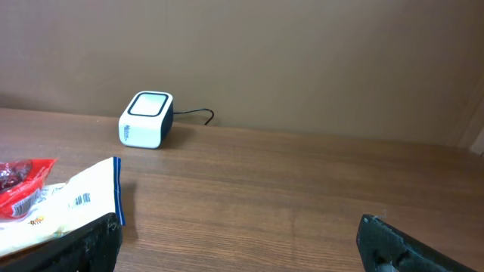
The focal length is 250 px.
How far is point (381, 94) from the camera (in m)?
0.574
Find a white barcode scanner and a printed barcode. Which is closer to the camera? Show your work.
White barcode scanner: pixel (147, 117), depth: about 50.0 cm
Printed barcode: pixel (20, 207), depth: about 27.7 cm
Compare the depths: 27.7 < 50.0
Closer to the camera: printed barcode
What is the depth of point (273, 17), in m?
0.525
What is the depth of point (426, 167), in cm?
50.7
